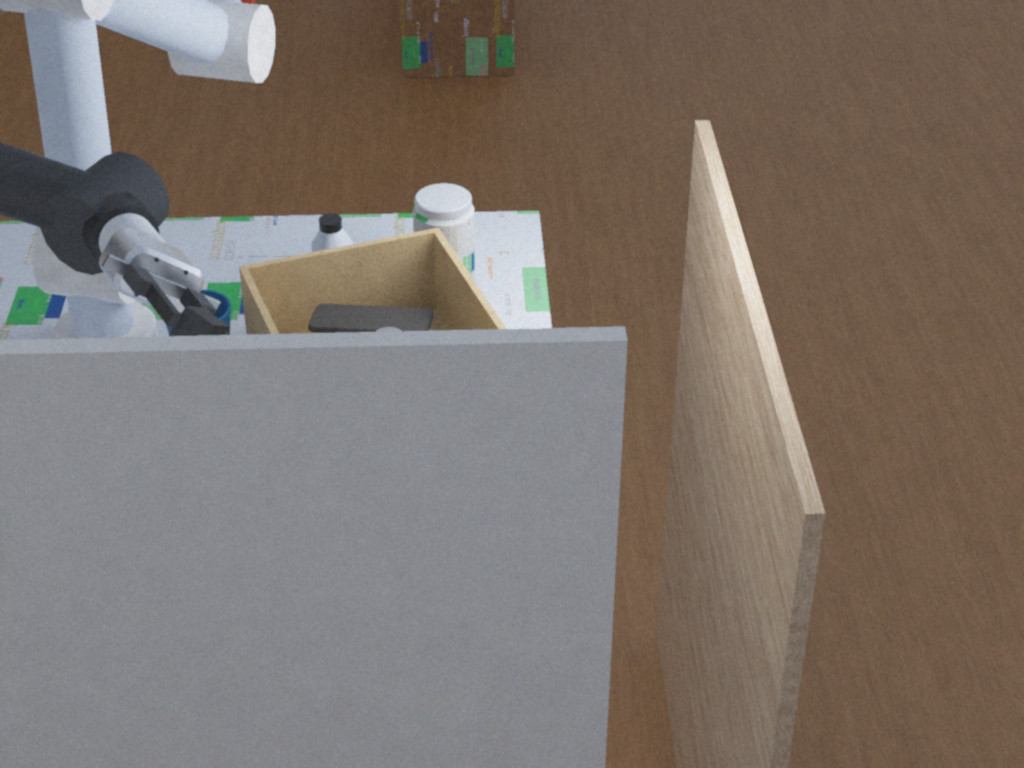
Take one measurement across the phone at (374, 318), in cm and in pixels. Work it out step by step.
True size ~ 14.9 cm
Edge pixels: (311, 318), (432, 318)
Size in pixels = 432 - 311 = 121 px
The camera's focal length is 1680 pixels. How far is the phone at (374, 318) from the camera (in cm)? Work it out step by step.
Distance = focal length * true size / size in pixels = 1680 * 14.9 / 121 = 206.9 cm
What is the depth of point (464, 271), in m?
2.068
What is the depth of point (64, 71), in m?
1.893
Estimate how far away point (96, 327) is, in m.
2.079
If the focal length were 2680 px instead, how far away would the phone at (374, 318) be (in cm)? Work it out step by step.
Distance = focal length * true size / size in pixels = 2680 * 14.9 / 121 = 330.0 cm
